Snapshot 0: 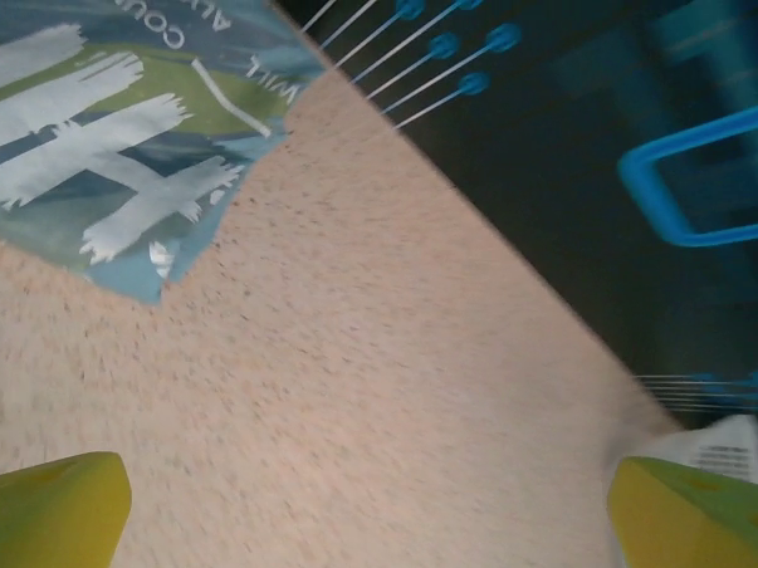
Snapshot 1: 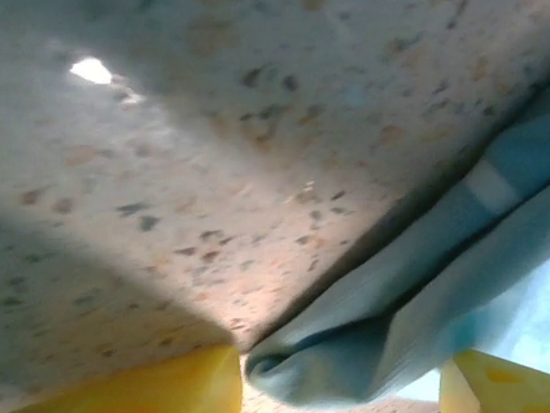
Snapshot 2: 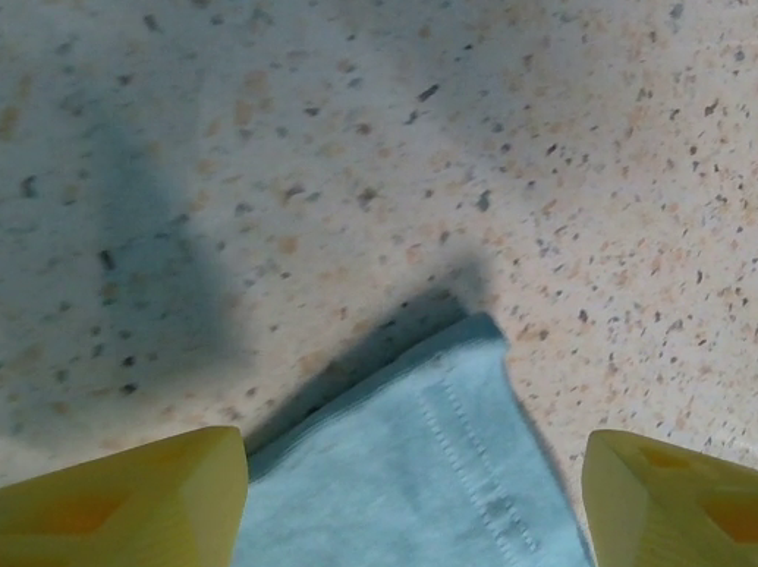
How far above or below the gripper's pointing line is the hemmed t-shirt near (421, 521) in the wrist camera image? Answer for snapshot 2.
down 0.045 m
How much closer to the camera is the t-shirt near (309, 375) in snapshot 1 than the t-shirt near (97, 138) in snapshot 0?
0.157 m
